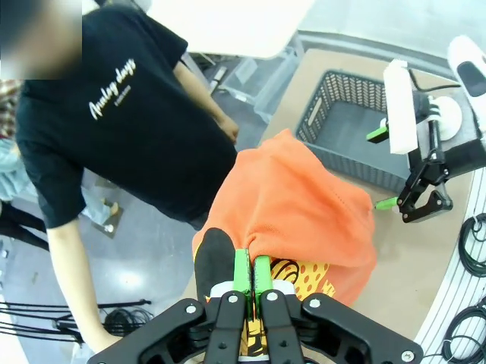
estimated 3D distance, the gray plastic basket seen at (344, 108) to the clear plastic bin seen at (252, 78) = 151.4cm.
